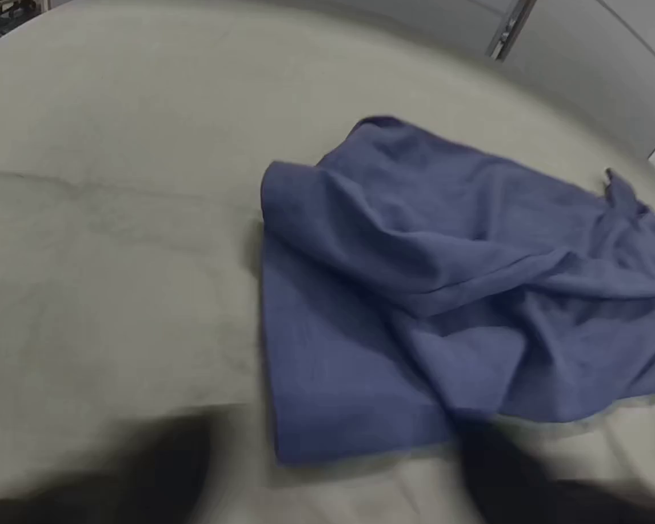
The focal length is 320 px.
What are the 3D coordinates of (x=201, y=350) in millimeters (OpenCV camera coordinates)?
(-53, 37, 126)

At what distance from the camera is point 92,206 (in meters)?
0.148

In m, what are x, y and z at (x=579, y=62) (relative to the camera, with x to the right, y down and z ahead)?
(1.058, -0.863, 0.926)

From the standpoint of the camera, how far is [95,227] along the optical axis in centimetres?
14.3

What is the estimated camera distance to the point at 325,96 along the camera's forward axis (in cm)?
26.0

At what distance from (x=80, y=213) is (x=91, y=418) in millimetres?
108

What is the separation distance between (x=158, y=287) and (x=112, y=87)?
0.667ft

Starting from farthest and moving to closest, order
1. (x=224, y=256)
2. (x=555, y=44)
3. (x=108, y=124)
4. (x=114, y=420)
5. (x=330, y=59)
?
1. (x=555, y=44)
2. (x=330, y=59)
3. (x=108, y=124)
4. (x=224, y=256)
5. (x=114, y=420)

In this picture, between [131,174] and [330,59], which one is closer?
[131,174]

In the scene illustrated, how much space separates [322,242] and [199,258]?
0.062 meters

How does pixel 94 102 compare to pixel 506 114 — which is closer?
pixel 94 102

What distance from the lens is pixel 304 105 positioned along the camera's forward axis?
0.801 ft

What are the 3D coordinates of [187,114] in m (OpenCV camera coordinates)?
(-0.102, -0.107, 0.206)

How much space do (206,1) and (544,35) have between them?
1260 mm

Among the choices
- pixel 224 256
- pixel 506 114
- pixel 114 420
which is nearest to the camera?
pixel 114 420

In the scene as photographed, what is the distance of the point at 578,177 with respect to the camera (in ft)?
1.096

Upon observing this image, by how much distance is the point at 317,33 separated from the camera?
364 mm

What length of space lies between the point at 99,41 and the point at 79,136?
20.6cm

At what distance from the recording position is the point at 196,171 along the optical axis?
178 millimetres

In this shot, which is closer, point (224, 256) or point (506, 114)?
point (224, 256)

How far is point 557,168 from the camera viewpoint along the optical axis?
325 millimetres

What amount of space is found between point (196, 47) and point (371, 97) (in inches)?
7.48

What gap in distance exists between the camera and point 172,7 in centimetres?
34.8
